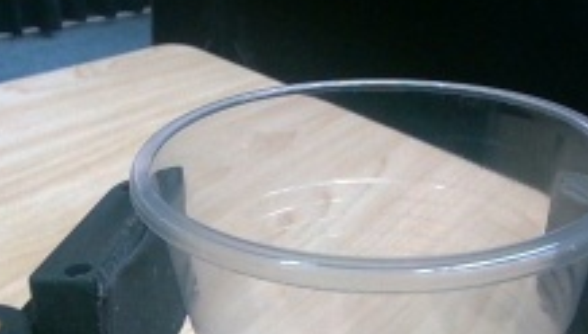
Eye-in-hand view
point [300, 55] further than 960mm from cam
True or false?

True.

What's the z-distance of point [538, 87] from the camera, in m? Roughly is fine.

1.09m.

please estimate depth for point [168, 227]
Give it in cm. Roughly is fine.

7cm.

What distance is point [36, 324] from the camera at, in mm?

71mm.

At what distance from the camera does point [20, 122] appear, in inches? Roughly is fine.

15in.

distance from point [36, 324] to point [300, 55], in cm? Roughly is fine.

147cm.

